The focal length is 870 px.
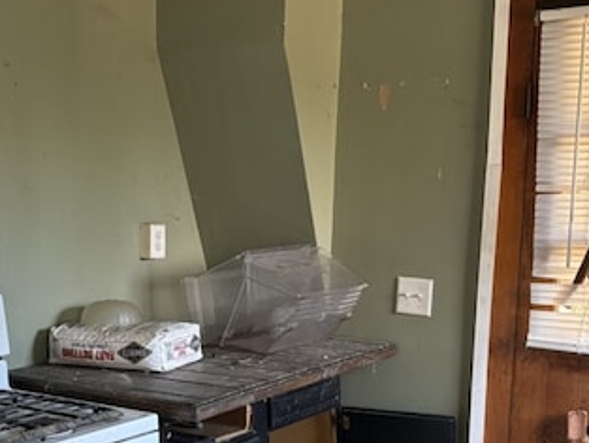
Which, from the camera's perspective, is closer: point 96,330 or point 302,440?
point 96,330

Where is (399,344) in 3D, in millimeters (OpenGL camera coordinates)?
(338, -396, -2834)

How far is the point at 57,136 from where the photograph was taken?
2514mm

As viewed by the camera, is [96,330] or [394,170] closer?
[96,330]

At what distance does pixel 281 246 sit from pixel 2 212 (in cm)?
94

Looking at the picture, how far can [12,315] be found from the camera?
93.8 inches

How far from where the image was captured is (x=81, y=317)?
2.56 m

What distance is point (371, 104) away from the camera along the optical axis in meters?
2.88

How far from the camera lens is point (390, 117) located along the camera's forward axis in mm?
2852

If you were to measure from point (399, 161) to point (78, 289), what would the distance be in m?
1.09

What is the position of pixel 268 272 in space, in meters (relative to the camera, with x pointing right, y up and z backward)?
(-0.08, -0.16, -2.71)

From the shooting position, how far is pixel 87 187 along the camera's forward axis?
103 inches

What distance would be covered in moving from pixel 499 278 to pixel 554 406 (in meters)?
0.40

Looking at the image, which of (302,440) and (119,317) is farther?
(302,440)

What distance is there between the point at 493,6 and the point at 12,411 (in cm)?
177

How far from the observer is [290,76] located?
2712 mm

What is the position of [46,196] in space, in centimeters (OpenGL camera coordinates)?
(-72, 7, -249)

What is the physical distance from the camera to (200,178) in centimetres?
297

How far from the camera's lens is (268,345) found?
2637 millimetres

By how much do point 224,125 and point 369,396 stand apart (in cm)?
101

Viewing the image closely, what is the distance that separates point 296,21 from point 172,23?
16.3 inches
